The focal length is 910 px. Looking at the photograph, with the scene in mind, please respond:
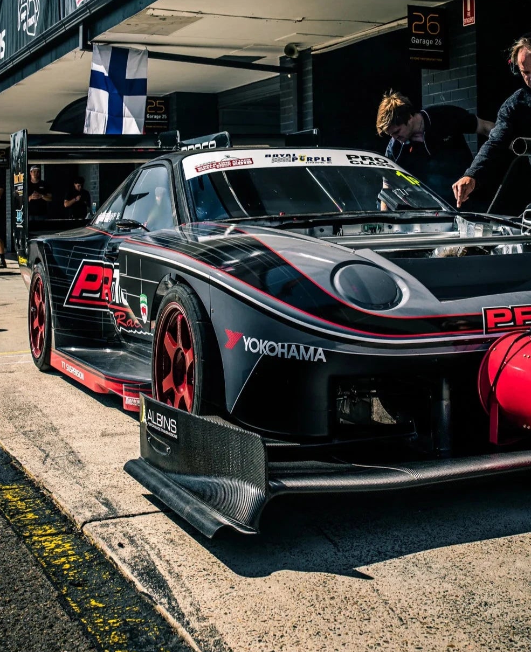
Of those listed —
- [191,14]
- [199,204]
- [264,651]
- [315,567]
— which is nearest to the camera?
[264,651]

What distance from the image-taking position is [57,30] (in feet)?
35.1

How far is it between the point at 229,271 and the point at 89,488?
101cm

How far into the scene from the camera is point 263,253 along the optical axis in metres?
3.29

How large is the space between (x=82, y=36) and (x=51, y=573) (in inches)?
331

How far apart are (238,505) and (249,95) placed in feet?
39.4

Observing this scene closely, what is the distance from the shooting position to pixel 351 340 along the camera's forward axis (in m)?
2.96

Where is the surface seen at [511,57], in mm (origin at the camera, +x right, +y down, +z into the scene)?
(1231, -1341, 4469)

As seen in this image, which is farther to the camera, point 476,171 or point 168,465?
point 476,171

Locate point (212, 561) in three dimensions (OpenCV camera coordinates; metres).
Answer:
(-0.16, 0.71, 2.80)

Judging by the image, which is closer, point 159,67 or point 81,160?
point 81,160

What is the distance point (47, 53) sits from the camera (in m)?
11.7

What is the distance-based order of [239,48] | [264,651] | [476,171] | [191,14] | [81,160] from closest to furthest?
[264,651] < [476,171] < [81,160] < [191,14] < [239,48]

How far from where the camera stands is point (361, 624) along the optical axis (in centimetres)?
236

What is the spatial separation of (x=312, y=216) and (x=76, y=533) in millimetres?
1860

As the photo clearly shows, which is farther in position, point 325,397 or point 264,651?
point 325,397

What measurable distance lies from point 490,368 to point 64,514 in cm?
157

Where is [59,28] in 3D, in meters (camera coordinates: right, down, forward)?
(-2.41, -3.47, 10.64)

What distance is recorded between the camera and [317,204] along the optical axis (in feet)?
14.7

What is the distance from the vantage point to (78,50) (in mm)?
10416

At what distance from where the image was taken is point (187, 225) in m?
4.26

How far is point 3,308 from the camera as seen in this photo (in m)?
9.82

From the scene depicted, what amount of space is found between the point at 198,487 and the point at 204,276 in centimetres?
80
